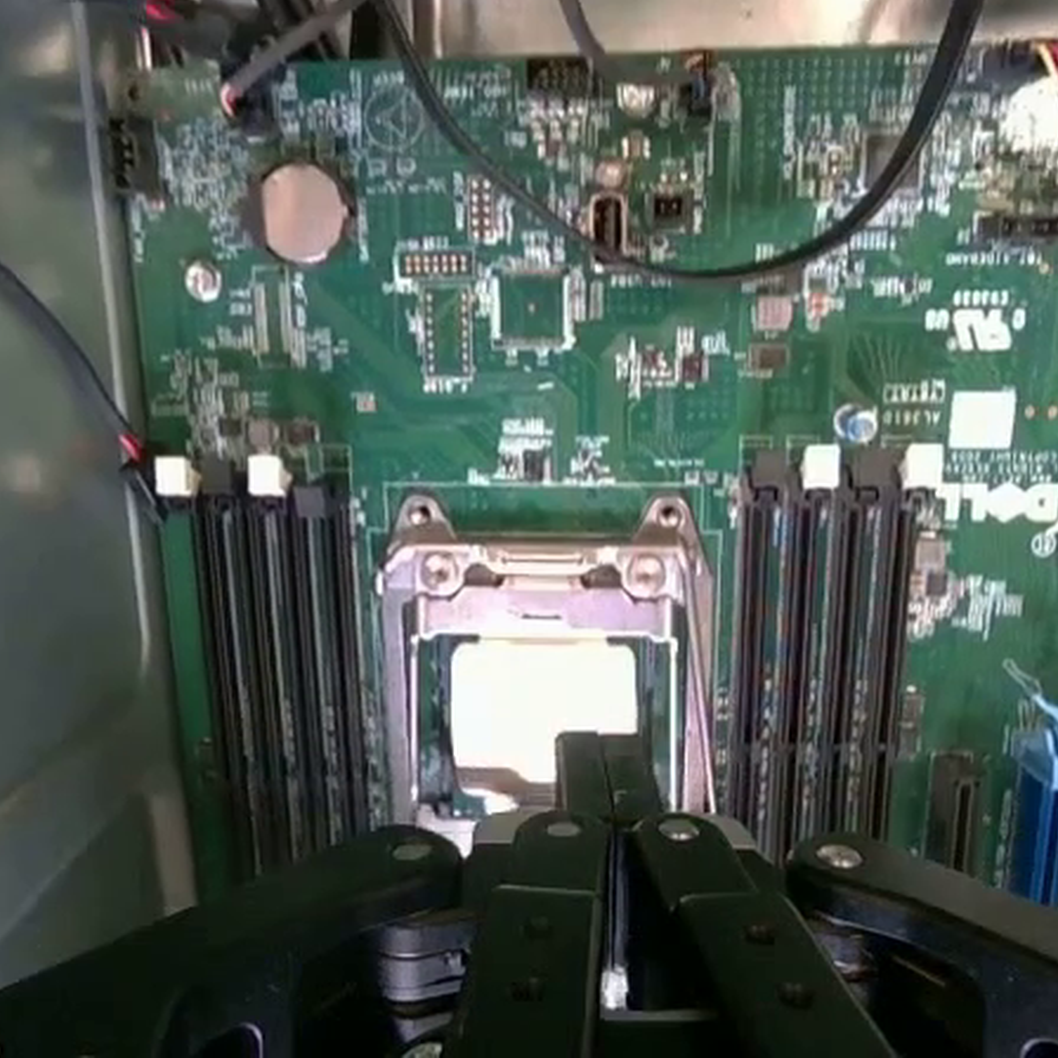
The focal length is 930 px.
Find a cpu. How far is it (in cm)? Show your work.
Pixel: (541, 704)
Endpoints: (449, 713), (636, 713)
Apparent span = 636 - 449 = 187 px
Real span: about 4.3 cm
Distance = focal length * real span / apparent span = 930 * 4.3 / 187 = 21.4 cm
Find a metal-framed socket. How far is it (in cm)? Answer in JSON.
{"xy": [407, 634], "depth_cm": 21.6}
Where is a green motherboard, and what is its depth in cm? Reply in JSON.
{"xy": [860, 324], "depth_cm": 19.5}
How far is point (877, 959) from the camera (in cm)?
9.8
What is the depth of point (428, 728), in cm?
22.1
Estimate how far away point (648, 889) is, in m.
0.100
